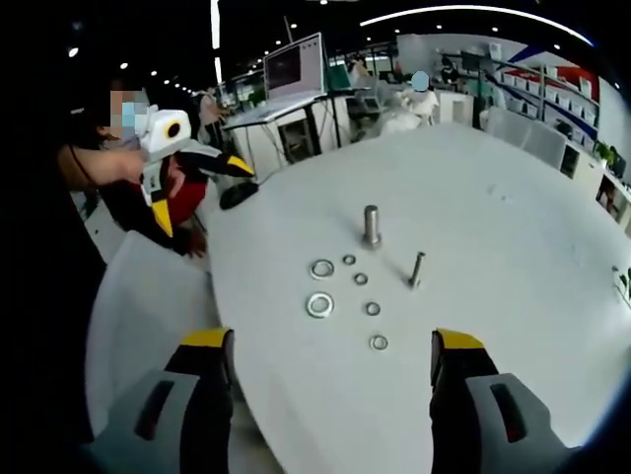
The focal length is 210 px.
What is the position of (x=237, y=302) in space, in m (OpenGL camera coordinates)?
(-0.125, -0.087, -0.278)

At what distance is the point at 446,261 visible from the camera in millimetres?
263

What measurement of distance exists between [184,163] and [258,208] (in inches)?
8.12

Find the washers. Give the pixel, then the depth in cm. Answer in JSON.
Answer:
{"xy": [320, 305], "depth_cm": 25.5}

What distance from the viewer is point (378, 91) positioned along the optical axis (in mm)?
2103

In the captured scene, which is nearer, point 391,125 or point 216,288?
point 216,288

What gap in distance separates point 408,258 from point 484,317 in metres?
0.14

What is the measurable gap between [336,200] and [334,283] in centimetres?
19.5

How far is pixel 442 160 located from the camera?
482mm

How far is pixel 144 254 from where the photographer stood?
0.23 meters

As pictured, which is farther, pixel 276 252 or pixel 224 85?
pixel 224 85

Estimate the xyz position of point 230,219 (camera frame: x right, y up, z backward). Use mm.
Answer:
(-210, 52, -440)

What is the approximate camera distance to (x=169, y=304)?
0.23 metres

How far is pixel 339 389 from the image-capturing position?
17.7cm

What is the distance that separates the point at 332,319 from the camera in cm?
23.8

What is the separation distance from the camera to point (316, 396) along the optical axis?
0.572ft

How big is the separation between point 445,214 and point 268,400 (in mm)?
389

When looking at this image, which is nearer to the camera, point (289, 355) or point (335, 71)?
point (289, 355)
